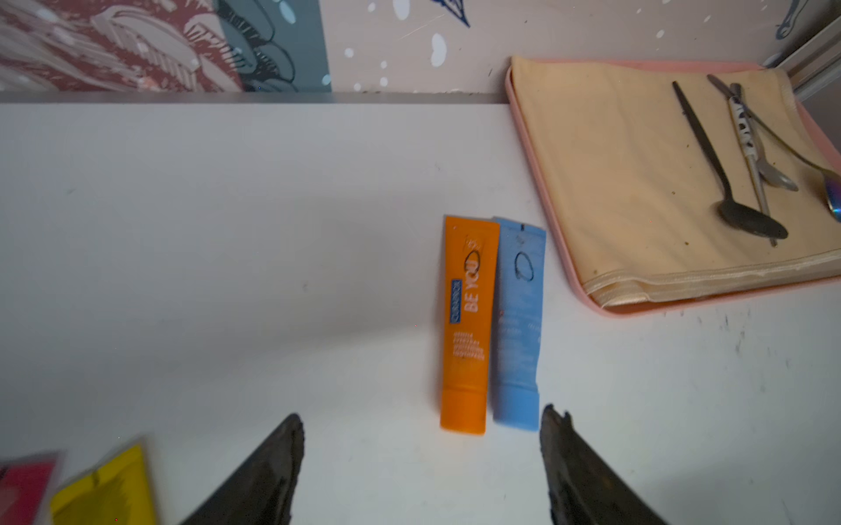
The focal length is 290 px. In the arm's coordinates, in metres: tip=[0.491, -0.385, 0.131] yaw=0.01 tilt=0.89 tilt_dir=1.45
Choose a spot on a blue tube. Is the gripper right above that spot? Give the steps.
Blue tube: at (517, 318)
Spot straight below the gripper: (392, 409)
Gap right in the picture ≈ 0.085 m
Gap up in the picture ≈ 0.055 m
Picture right, in the arm's axes = (cos(yaw), sin(yaw)) = (cos(0.01), sin(0.01)) = (1.000, 0.010)
Picture up, in the arm's axes = (-sin(yaw), cos(yaw)) = (-0.010, 1.000)
Move = gap right · picture right + gap up · picture up = 0.085 · (1.000, 0.010) + 0.055 · (-0.010, 1.000) = (0.084, 0.056) m
New position = tip + move = (0.491, -0.385) + (0.084, 0.056) = (0.575, -0.329) m
Distance to move = √(0.084² + 0.056²) = 0.101 m
Lined up (within 0.02 m)? 0.101 ≥ 0.02, so no
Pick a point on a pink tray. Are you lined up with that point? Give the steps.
Pink tray: at (638, 309)
Spot straight below the gripper: (392, 409)
Gap right in the picture ≈ 0.195 m
Gap up in the picture ≈ 0.067 m
Picture right, in the arm's axes = (cos(yaw), sin(yaw)) = (cos(0.01), sin(0.01)) = (1.000, 0.010)
Picture up, in the arm's axes = (-sin(yaw), cos(yaw)) = (-0.010, 1.000)
Move = gap right · picture right + gap up · picture up = 0.195 · (1.000, 0.010) + 0.067 · (-0.010, 1.000) = (0.194, 0.069) m
New position = tip + move = (0.491, -0.385) + (0.194, 0.069) = (0.685, -0.316) m
Distance to move = √(0.194² + 0.069²) = 0.206 m
Lined up (within 0.02 m)? 0.206 ≥ 0.02, so no
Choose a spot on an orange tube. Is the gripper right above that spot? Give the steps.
Orange tube: at (468, 318)
Spot straight below the gripper: (392, 409)
Gap right in the picture ≈ 0.048 m
Gap up in the picture ≈ 0.054 m
Picture right, in the arm's axes = (cos(yaw), sin(yaw)) = (cos(0.01), sin(0.01)) = (1.000, 0.010)
Picture up, in the arm's axes = (-sin(yaw), cos(yaw)) = (-0.010, 1.000)
Move = gap right · picture right + gap up · picture up = 0.048 · (1.000, 0.010) + 0.054 · (-0.010, 1.000) = (0.047, 0.054) m
New position = tip + move = (0.491, -0.385) + (0.047, 0.054) = (0.538, -0.331) m
Distance to move = √(0.047² + 0.054²) = 0.072 m
Lined up (within 0.02 m)? 0.072 ≥ 0.02, so no
